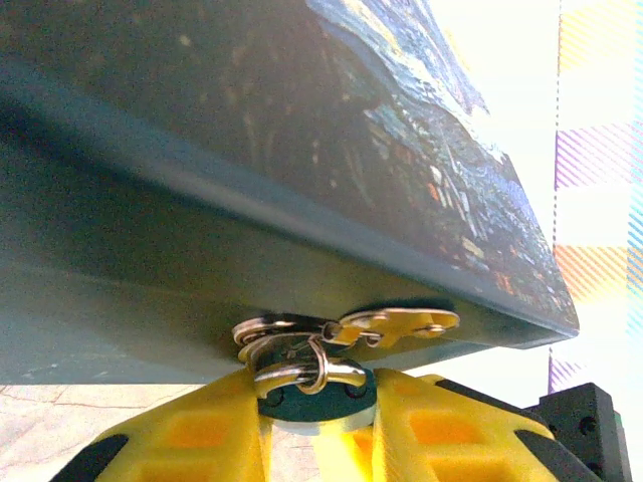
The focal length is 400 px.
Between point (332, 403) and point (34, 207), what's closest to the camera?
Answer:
For point (332, 403) versus point (34, 207), closer to the camera is point (34, 207).
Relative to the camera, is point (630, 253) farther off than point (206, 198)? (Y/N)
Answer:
Y
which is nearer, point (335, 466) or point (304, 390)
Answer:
Point (335, 466) and point (304, 390) differ in depth, and the closer of them is point (304, 390).
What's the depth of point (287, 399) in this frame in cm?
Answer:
The scene depth at point (287, 399) is 8.0cm.
